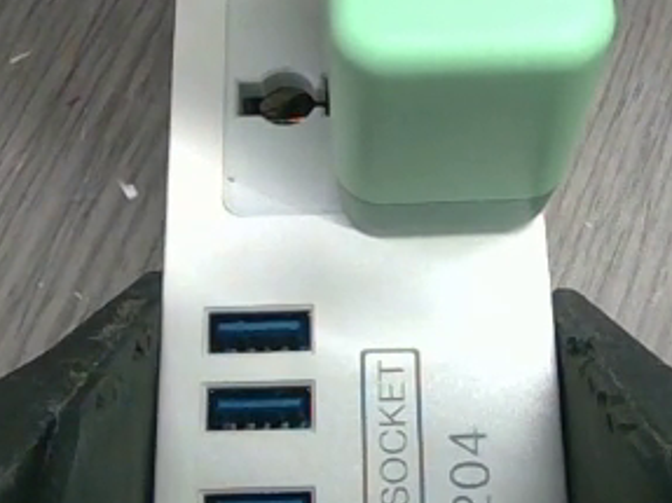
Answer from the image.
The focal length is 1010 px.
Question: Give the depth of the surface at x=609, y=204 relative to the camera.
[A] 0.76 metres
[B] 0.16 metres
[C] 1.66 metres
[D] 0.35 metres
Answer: [B] 0.16 metres

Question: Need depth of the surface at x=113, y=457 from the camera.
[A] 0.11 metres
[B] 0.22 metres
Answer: [A] 0.11 metres

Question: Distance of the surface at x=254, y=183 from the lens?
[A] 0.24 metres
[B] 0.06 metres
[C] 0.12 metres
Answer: [C] 0.12 metres

